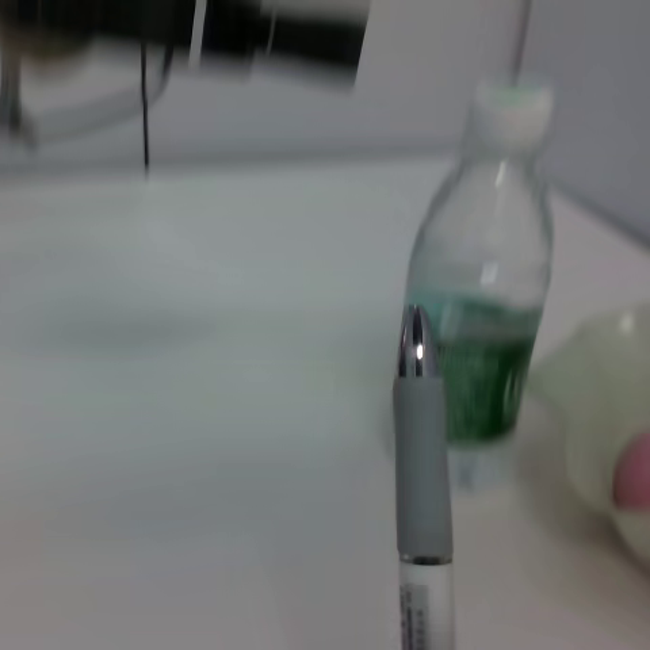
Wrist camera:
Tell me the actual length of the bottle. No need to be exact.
About 16cm
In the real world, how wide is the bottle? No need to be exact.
About 6cm
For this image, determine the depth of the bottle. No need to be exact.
About 34cm
